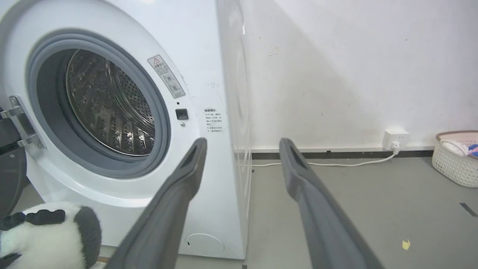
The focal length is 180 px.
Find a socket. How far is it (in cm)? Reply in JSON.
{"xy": [396, 135], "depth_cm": 82.0}
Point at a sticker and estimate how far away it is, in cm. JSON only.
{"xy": [157, 62], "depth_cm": 32.2}
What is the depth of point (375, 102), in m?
0.796
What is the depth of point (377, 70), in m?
0.740
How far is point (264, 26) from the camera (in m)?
0.729
